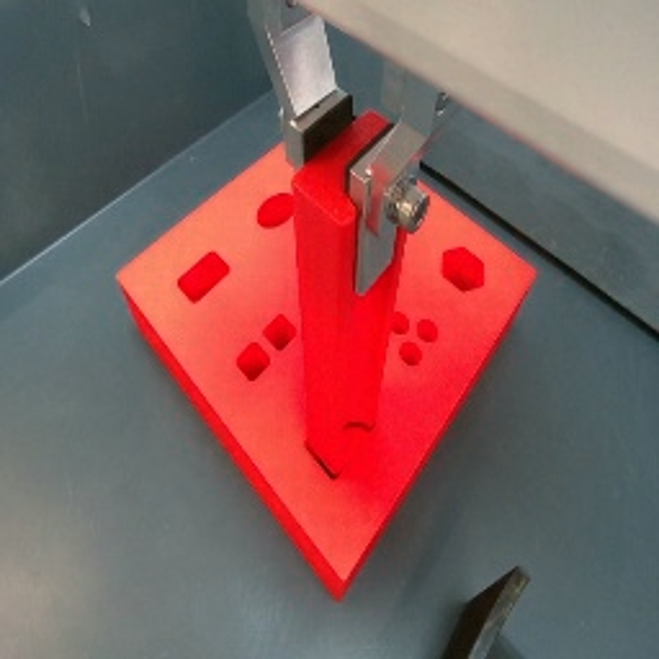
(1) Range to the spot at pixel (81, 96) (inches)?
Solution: The depth of the spot at pixel (81, 96) is 14.0 inches.
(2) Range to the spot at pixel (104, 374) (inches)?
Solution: The depth of the spot at pixel (104, 374) is 12.3 inches.
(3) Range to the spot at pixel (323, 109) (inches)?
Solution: The depth of the spot at pixel (323, 109) is 5.0 inches.
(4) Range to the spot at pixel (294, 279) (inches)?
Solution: The depth of the spot at pixel (294, 279) is 11.6 inches.
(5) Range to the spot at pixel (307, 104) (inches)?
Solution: The depth of the spot at pixel (307, 104) is 5.0 inches.
